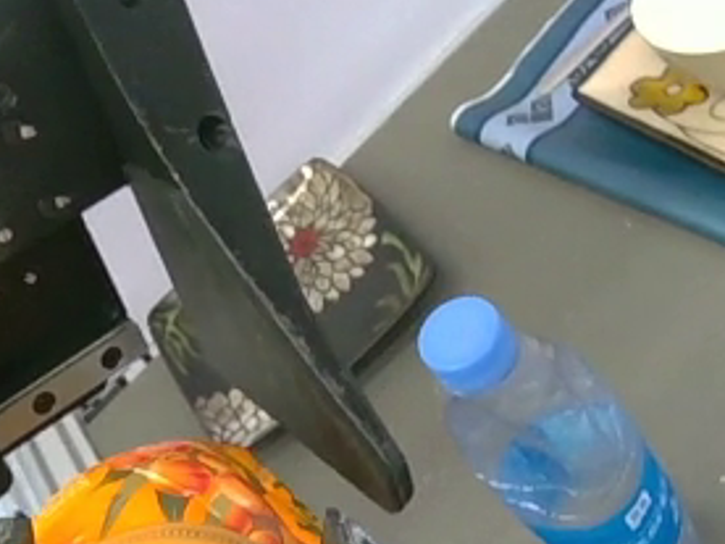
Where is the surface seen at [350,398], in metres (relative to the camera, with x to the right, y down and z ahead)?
(-0.002, 0.024, 0.196)

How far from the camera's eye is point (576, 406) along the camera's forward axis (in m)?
0.415

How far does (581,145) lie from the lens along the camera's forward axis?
705 millimetres

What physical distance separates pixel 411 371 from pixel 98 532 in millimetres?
546

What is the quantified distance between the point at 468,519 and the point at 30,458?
359 mm

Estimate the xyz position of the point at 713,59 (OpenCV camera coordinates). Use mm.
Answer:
(192, -116, 622)

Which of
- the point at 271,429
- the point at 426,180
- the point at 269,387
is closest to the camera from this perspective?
the point at 269,387

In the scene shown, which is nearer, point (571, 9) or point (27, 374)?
point (27, 374)

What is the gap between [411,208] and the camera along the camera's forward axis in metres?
0.765

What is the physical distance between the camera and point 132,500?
0.144 meters

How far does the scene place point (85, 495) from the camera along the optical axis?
0.147m

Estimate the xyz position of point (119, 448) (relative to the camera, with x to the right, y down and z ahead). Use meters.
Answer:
(-0.187, 0.136, 0.773)

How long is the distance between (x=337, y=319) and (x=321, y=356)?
527 mm

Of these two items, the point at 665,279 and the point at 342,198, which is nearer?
the point at 665,279

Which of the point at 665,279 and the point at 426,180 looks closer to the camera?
the point at 665,279

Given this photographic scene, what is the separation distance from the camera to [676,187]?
649 millimetres

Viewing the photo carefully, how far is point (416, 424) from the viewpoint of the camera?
65.3 cm

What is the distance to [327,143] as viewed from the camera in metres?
0.900

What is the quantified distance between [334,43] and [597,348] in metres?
0.373

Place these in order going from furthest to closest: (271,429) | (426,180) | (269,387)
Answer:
(426,180) → (271,429) → (269,387)

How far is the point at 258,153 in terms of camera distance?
869 millimetres

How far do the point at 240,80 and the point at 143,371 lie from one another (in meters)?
0.244
